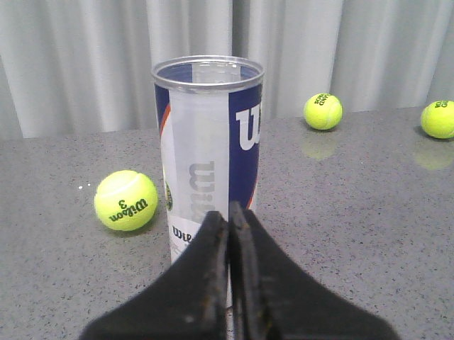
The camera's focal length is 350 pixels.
- From the camera's view, to reach the tennis ball located at 126,194, which way must the can located at 208,95 travel horizontally?
- Left
- in terms of distance from the camera, is the can located at 208,95 farther or closer than the tennis ball located at 126,194?
- Closer
- Is the tennis ball located at 126,194 too wide to fit in the gripper, which opens to 0.11 m? Reply YES or NO.
- NO
- In the picture, does the path from the can located at 208,95 to the tennis ball located at 126,194 go down or up?
- Down
